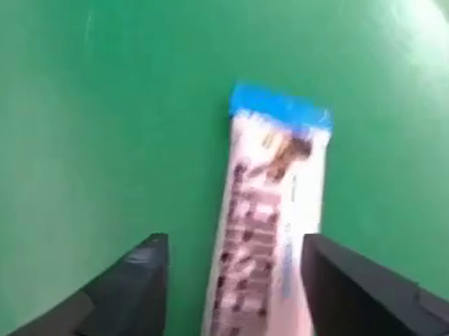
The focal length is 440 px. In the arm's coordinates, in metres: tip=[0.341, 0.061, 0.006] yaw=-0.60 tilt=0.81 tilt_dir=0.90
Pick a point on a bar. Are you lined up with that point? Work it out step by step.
Bar: at (262, 246)
Going straight down, the gripper lands at: (241, 268)
Gap right in the image ≈ 0.005 m
Gap up in the image ≈ 0.006 m
Image right, in the arm's axes = (cos(yaw), sin(yaw)) = (cos(-0.60), sin(-0.60)) = (0.825, -0.565)
Image up, in the arm's axes = (-sin(yaw), cos(yaw)) = (0.565, 0.825)
Move = gap right × image right + gap up × image up = 0.005 × (0.825, -0.565) + 0.006 × (0.565, 0.825) = (0.008, 0.002) m
Target = tip + move = (0.341, 0.061) + (0.008, 0.002) = (0.349, 0.063) m
Length of the move = √(0.008² + 0.002²) = 0.008 m
Lined up (within 0.02 m)? 0.008 < 0.02, so yes
